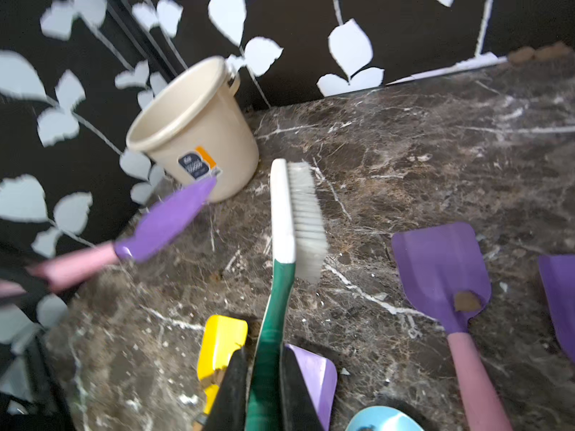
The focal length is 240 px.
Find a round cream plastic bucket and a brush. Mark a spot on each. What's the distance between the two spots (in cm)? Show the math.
Round cream plastic bucket: at (191, 130), depth ≈ 36.9 cm
Brush: at (294, 262), depth ≈ 12.0 cm
Difference across the image ≈ 19.1 cm
Depth difference = 36.9 - 12.0 = 24.9 cm
Total distance = √(difference across the image² + depth difference²) = √(19.1² + 24.9²) = 31.4 cm
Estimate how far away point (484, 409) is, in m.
0.171
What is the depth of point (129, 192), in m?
0.719
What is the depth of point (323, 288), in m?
0.302
